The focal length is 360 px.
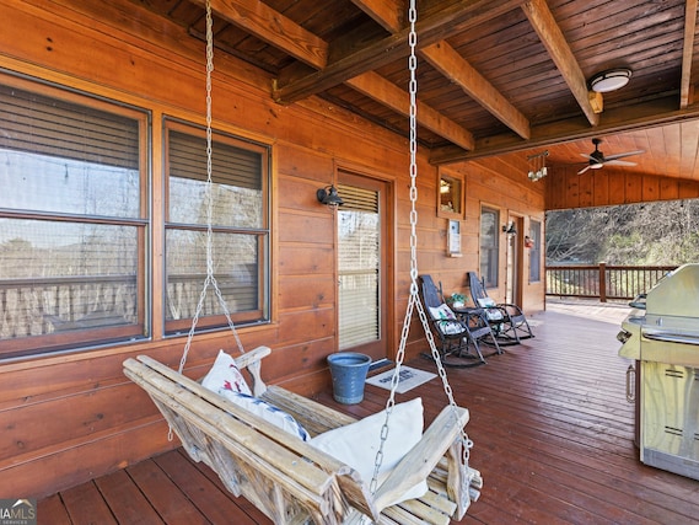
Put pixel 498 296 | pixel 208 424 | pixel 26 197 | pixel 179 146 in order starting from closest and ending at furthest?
1. pixel 208 424
2. pixel 26 197
3. pixel 179 146
4. pixel 498 296

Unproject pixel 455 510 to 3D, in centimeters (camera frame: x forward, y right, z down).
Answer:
(111, 33, 77)

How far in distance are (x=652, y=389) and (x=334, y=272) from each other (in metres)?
2.35

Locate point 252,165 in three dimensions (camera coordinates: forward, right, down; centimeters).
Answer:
(269, -73, -73)

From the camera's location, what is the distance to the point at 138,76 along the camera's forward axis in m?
2.11

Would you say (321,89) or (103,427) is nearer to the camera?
(103,427)

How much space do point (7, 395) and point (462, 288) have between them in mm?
4832

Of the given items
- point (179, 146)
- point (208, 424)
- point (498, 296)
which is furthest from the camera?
point (498, 296)

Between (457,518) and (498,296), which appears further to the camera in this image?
(498,296)

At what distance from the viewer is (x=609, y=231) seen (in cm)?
1398

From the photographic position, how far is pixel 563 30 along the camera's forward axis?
2.29 meters

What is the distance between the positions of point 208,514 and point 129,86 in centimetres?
234

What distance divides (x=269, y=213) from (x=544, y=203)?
767 centimetres

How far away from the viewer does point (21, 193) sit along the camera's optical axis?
1.77 meters

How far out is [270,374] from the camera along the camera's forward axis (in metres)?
2.76

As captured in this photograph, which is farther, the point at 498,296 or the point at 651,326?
the point at 498,296

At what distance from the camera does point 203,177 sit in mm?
2420

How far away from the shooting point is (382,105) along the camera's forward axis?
3.35 metres

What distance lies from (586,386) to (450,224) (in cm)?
240

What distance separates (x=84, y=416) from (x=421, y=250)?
3533mm

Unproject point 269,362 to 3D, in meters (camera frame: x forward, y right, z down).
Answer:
(2.76, -0.62, 0.77)

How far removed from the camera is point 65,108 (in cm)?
190

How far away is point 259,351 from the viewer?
2.07 m
